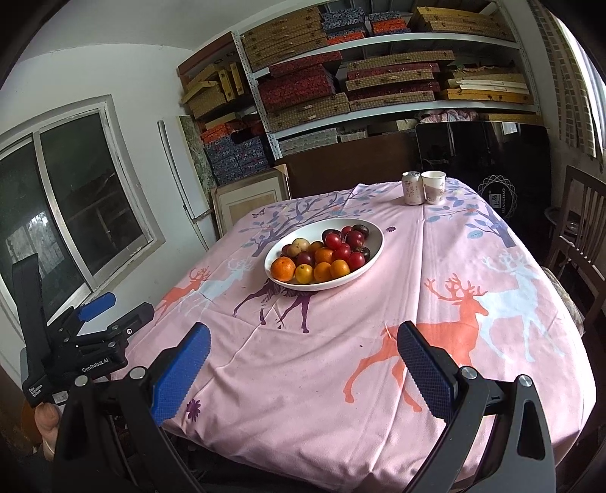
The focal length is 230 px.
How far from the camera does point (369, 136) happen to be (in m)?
1.32

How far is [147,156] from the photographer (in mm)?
1220

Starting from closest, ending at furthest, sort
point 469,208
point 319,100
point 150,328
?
1. point 150,328
2. point 469,208
3. point 319,100

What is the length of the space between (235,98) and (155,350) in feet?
5.64

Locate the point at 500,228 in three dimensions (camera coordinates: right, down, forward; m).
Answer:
(0.429, -0.067, 0.375)

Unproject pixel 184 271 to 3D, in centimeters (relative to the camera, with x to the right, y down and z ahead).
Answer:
(-86.5, 9.0, 151.6)

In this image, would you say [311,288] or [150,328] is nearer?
[311,288]

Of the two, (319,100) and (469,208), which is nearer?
(469,208)

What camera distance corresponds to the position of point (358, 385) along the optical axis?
0.24 meters

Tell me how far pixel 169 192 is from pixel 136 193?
0.838 ft

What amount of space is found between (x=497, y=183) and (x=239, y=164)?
1816 millimetres

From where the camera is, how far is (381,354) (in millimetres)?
270

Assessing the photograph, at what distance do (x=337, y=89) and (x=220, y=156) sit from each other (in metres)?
1.04

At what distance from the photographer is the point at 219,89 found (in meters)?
1.33

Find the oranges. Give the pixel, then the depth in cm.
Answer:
(283, 267), 42.8 cm

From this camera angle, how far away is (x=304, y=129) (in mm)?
1342

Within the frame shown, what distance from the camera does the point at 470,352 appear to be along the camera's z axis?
0.22m

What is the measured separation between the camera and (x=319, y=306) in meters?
0.39
